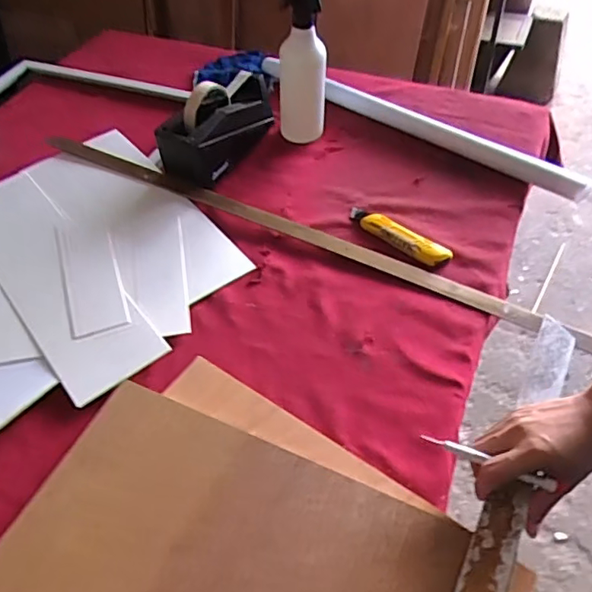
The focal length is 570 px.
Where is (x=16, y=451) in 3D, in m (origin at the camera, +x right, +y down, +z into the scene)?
(-0.294, 0.163, 0.599)

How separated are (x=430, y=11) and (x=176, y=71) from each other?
1085 millimetres

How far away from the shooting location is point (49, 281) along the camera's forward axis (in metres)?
0.725

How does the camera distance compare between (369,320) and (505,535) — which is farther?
(369,320)

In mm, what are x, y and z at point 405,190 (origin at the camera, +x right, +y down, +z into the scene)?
(161, -154, 837)

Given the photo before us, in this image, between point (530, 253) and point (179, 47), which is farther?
point (530, 253)

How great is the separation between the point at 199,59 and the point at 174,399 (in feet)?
2.403

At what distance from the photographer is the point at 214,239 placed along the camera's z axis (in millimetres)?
776

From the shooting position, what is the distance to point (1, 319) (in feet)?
2.270

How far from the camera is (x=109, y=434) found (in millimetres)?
589

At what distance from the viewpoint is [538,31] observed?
2.142 meters

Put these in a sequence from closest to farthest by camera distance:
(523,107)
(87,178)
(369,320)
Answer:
1. (369,320)
2. (87,178)
3. (523,107)

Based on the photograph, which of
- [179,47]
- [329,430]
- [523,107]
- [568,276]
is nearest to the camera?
[329,430]

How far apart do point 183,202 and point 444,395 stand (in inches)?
17.63

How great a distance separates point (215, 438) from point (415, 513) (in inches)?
8.25

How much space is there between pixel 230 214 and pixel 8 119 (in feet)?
1.661

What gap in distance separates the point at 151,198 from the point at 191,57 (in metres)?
0.399

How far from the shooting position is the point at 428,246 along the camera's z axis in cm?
73.4

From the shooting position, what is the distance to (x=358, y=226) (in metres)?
0.776

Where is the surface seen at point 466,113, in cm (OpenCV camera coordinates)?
(27.9, -29.9, 93.8)

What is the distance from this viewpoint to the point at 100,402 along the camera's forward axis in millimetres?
624

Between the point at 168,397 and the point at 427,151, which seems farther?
the point at 427,151

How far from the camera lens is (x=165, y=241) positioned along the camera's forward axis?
0.780 m
